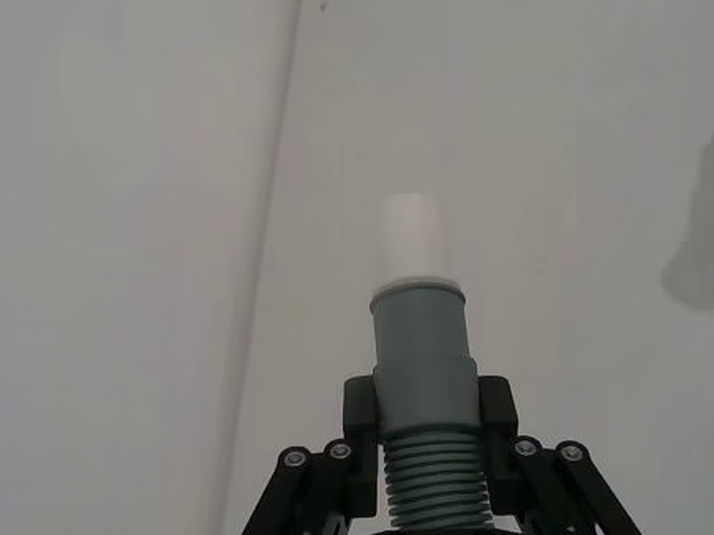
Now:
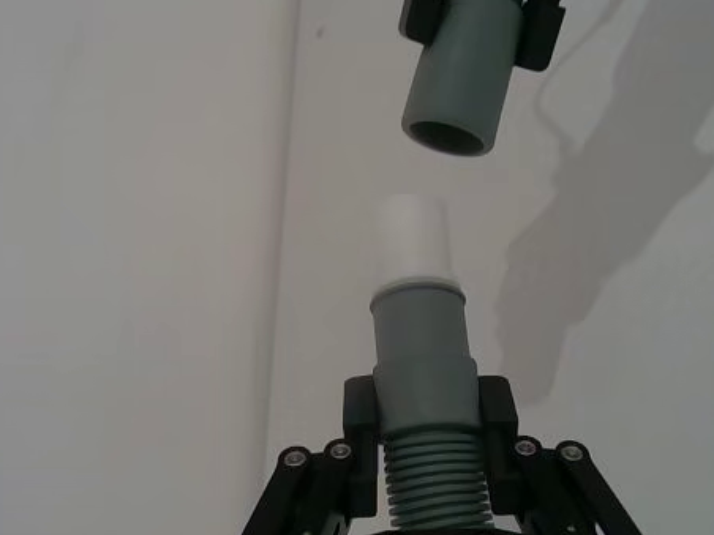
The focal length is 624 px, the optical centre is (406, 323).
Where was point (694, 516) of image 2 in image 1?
out of view
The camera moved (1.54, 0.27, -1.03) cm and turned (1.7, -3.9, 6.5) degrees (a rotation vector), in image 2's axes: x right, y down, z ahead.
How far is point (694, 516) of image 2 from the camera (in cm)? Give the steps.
Match in image 1: out of view, so can't triangulate
Estimated depth ≈ 20.0 cm
